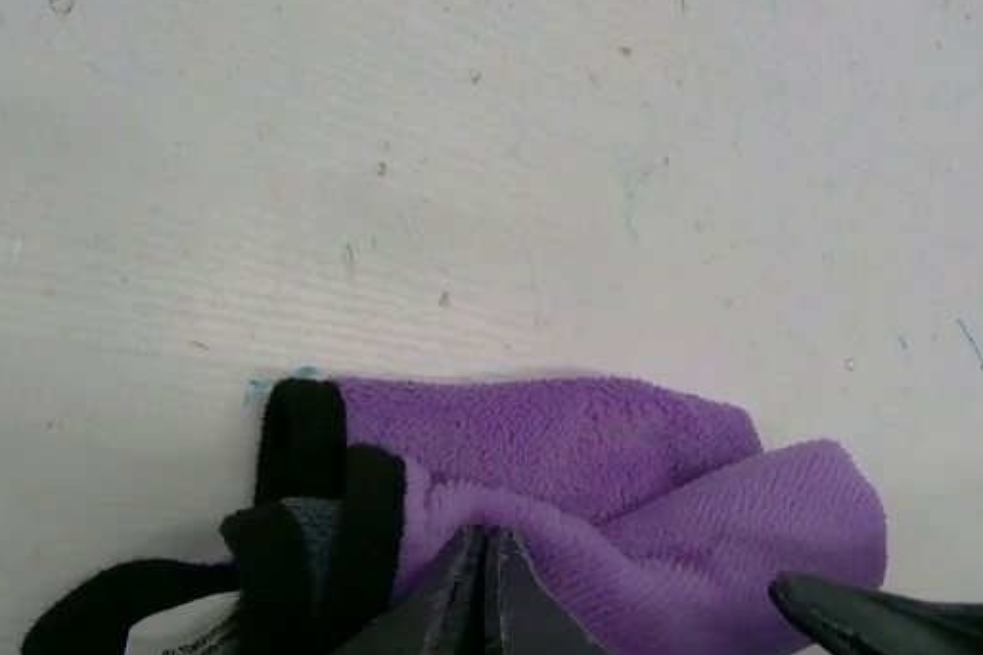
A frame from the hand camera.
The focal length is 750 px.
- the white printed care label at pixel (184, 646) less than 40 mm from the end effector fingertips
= No.
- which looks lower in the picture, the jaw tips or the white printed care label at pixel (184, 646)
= The white printed care label at pixel (184, 646).
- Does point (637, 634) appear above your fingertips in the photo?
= No.
